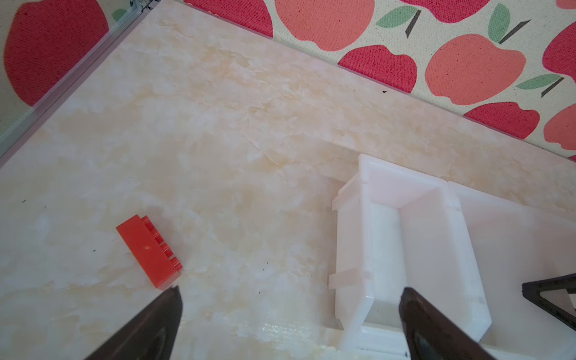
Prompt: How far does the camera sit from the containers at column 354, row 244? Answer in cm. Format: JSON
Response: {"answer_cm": 23.4}

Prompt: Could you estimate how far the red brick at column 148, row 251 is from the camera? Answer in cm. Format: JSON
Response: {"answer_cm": 20.7}

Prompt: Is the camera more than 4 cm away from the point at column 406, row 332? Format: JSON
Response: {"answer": true}

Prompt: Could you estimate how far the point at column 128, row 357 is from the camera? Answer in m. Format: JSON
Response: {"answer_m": 0.068}

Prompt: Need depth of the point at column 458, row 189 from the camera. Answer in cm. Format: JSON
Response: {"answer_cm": 27.9}

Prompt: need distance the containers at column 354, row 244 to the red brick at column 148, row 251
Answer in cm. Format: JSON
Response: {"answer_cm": 19.4}

